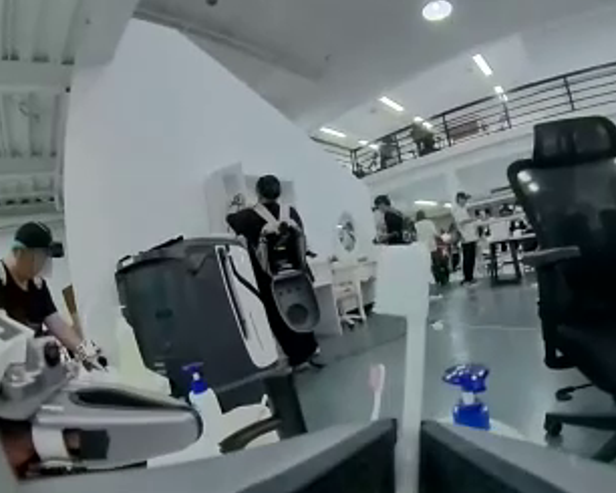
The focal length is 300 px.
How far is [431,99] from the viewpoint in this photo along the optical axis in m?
5.688

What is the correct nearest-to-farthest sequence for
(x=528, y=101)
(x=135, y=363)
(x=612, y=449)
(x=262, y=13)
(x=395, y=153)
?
(x=612, y=449), (x=135, y=363), (x=528, y=101), (x=262, y=13), (x=395, y=153)

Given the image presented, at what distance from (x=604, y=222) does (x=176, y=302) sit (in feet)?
6.102

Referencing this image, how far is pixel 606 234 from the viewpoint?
2.107ft

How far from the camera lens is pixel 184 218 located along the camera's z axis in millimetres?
2828

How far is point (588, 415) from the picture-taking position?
1.992ft

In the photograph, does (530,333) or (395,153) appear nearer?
(530,333)

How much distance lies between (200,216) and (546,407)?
118.60 inches

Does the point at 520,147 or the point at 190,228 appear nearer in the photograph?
the point at 190,228

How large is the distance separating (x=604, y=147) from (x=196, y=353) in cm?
193.9

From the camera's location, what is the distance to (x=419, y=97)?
5799 millimetres

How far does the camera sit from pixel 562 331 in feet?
1.741

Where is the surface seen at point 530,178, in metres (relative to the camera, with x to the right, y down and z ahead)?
(0.712, -0.248, 0.812)

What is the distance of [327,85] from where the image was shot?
21.759 ft

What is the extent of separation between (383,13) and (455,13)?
4.279 ft

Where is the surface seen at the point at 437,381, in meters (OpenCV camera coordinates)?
(0.718, 0.792, 1.540)

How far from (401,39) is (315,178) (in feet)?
11.834

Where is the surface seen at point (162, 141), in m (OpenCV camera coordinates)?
(-1.346, -0.933, 2.777)

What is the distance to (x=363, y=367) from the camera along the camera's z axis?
2143 millimetres

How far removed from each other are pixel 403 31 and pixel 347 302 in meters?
5.101

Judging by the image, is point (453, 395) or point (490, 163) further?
point (490, 163)

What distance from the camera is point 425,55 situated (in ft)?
16.993

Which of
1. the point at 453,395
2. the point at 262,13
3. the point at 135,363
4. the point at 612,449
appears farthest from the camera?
the point at 262,13
